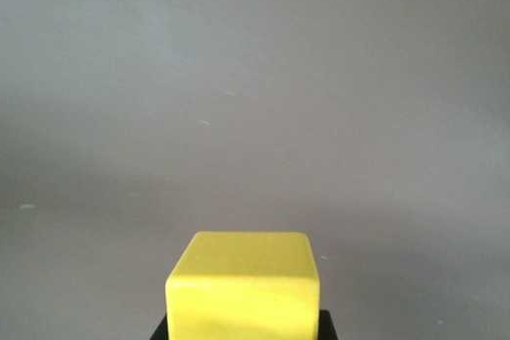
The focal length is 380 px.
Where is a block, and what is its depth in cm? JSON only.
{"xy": [242, 291], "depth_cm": 12.1}
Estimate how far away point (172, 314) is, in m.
0.122
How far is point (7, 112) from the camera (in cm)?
34.3
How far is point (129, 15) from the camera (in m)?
0.324
